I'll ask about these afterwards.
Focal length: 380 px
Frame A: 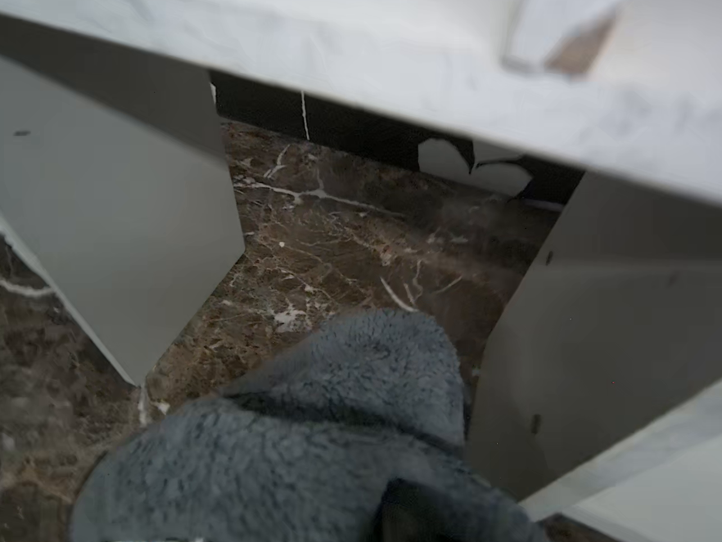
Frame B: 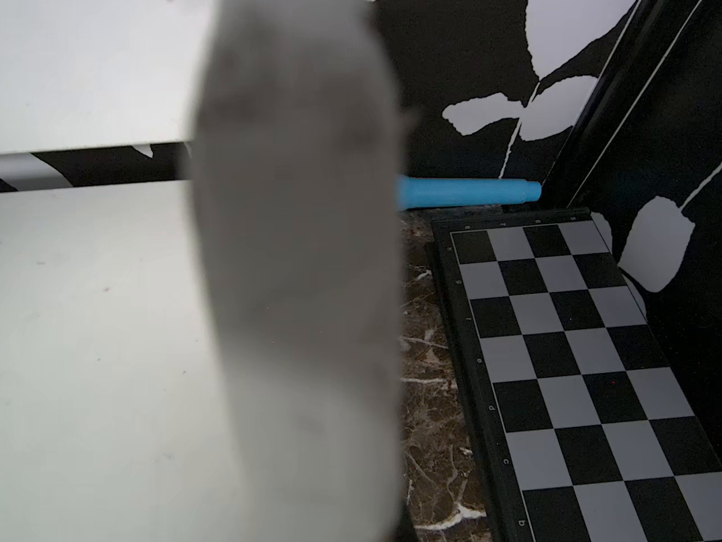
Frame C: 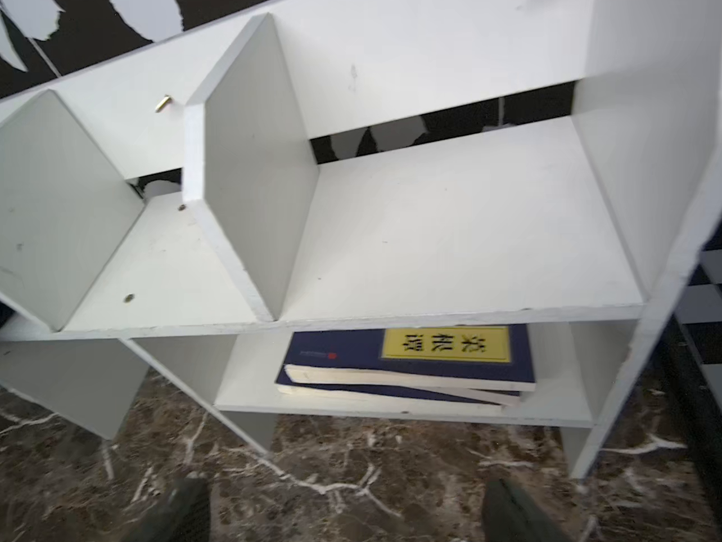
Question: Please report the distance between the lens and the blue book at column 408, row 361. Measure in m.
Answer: Looks like 0.290 m.

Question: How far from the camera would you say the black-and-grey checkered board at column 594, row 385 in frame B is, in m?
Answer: Around 0.340 m.

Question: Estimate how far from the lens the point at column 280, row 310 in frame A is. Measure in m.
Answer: Roughly 0.326 m.

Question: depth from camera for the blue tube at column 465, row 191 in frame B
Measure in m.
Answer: That's 0.494 m.

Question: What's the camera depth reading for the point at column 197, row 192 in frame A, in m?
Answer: It's roughly 0.273 m from the lens.

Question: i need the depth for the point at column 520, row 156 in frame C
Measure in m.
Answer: About 0.253 m.

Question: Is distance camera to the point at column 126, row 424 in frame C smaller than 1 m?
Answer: yes

